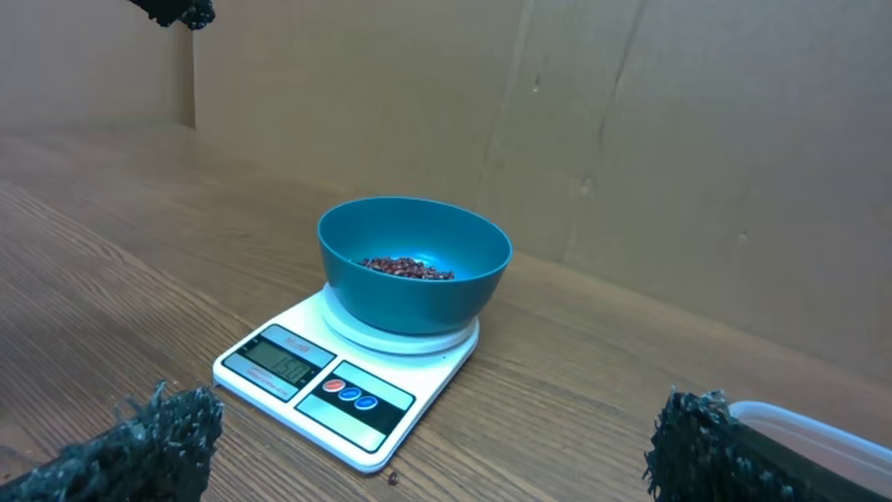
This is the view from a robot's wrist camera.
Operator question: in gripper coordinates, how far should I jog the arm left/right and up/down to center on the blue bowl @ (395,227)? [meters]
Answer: left: 0.051 m, down: 0.102 m
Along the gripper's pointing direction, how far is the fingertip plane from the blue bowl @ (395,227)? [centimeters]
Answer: 35.9 cm
